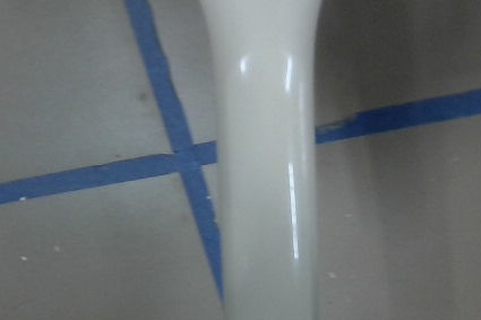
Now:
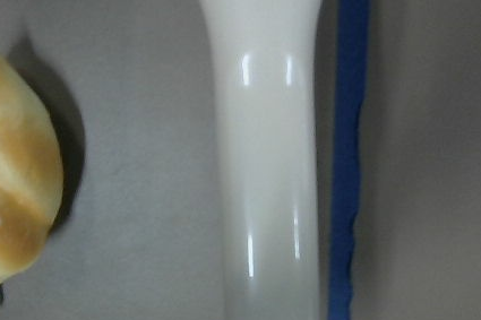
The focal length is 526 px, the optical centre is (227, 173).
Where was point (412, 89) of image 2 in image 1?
out of view
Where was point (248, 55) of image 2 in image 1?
moved
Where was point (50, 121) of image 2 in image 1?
out of view
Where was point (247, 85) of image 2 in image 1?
moved
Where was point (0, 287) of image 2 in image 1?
out of view
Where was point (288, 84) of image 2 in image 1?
moved
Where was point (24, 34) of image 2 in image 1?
out of view
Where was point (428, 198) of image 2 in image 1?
out of view
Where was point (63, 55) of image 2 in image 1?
out of view
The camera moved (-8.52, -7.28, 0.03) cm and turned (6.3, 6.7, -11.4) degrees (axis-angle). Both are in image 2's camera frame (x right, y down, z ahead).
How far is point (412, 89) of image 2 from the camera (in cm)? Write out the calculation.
Match in image 1: out of view, so can't triangulate
Estimated depth ~ 17.5 cm
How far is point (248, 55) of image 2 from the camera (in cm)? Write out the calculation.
Match in image 1: it moved, so can't triangulate
Estimated depth ~ 11.6 cm
